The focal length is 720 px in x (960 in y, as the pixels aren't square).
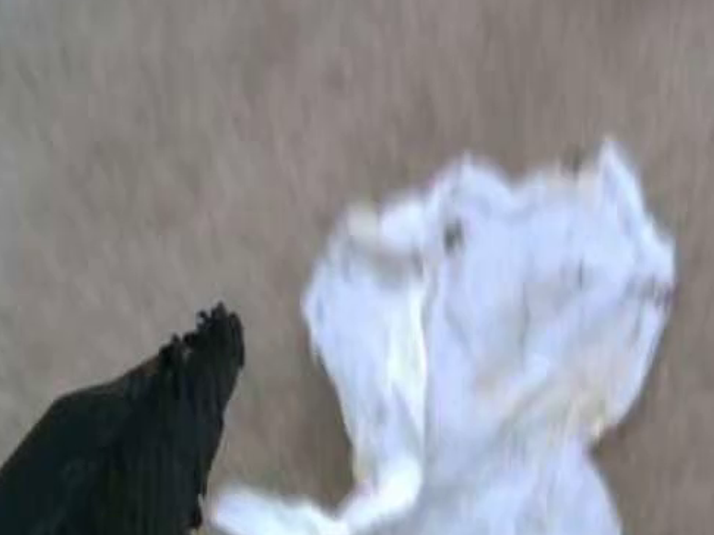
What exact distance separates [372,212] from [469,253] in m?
0.036

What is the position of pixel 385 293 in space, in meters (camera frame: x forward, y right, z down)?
(0.195, 0.008, 0.006)

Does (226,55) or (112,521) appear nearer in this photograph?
(112,521)

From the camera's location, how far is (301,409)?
0.198 m

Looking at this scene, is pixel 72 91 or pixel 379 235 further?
pixel 72 91

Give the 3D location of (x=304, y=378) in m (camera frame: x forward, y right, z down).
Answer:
(0.202, -0.014, 0.024)

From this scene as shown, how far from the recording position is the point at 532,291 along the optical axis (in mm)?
186

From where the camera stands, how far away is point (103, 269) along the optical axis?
0.239 m

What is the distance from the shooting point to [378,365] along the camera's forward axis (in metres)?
0.187

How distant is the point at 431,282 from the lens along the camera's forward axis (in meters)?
0.193

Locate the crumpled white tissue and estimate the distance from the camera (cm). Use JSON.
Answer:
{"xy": [492, 415], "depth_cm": 17.4}

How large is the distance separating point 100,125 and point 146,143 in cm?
2.1

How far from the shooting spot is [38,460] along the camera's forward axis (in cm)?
9.0

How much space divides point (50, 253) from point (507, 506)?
0.163m

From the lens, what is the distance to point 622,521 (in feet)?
0.522

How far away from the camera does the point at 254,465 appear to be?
0.195m

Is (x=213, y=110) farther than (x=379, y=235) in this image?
Yes

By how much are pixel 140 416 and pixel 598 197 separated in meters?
0.138
